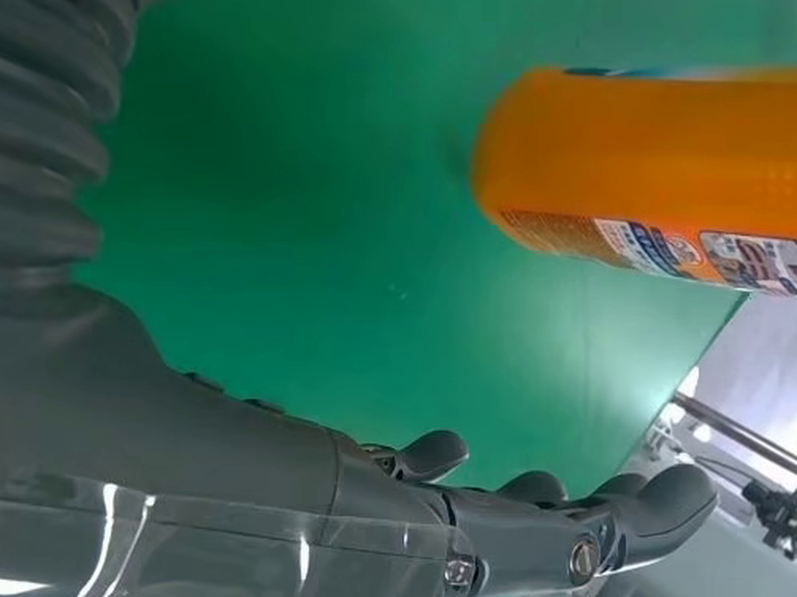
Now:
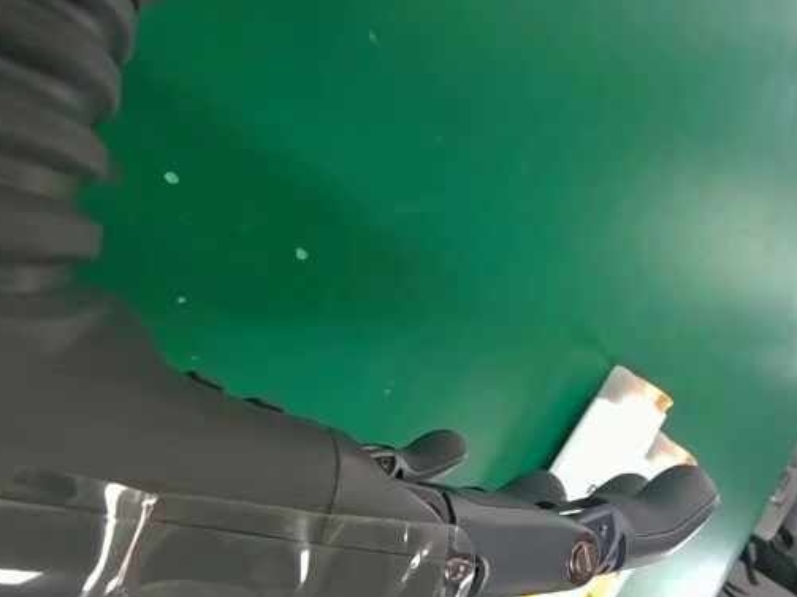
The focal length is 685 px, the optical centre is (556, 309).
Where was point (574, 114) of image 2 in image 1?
[275, 192]
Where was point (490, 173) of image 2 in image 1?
[147, 237]
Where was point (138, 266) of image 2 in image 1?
out of view
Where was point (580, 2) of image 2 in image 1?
[290, 80]
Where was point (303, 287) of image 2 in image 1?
out of view
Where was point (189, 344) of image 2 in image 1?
out of view
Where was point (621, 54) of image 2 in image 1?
[345, 141]
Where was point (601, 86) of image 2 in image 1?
[315, 168]
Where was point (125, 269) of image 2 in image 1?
out of view
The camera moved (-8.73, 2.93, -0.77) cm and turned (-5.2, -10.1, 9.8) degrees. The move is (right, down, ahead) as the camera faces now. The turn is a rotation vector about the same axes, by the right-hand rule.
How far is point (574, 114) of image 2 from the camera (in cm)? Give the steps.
Same point in image 1: (275, 192)
Lens distortion: small
With the camera's turn undone = (275, 192) rotated by (5.2, 10.1, -9.8) degrees = (384, 173)
Disparity in x = 384 - 574 = -190 px
Pixels from centre = 384 - 556 = -172 px
Depth = (focal length * move right - pixels from centre * move ahead) / disparity = (685 * (-8.73) - (-172) * (-0.77)) / (-190) = (-5980.05 - 132.44) / (-190) = -6112.49 / (-190) = 32.2 cm
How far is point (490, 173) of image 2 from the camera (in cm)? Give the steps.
Same point in image 1: (147, 237)
Lens distortion: small
With the camera's turn undone = (147, 237) rotated by (5.2, 10.1, -9.8) degrees = (283, 238)
Disparity in x = 283 - 490 = -207 px
Pixels from centre = 283 - 556 = -273 px
Depth = (focal length * move right - pixels from centre * move ahead) / disparity = (685 * (-8.73) - (-273) * (-0.77)) / (-207) = (-5980.05 - 210.21) / (-207) = -6190.26 / (-207) = 29.9 cm
